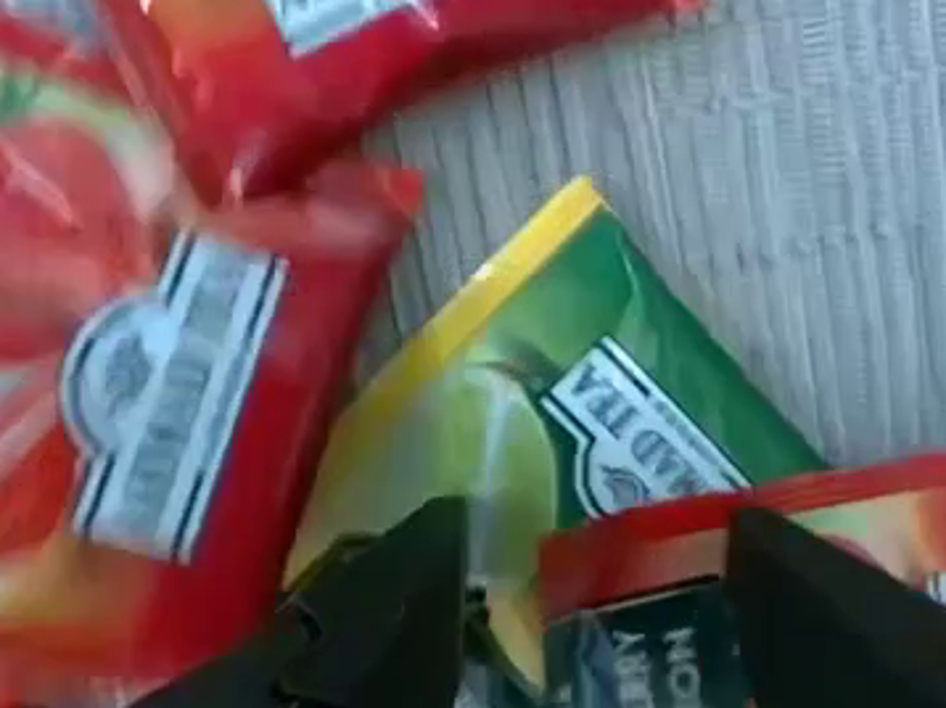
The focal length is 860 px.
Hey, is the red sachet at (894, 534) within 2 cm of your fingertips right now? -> no
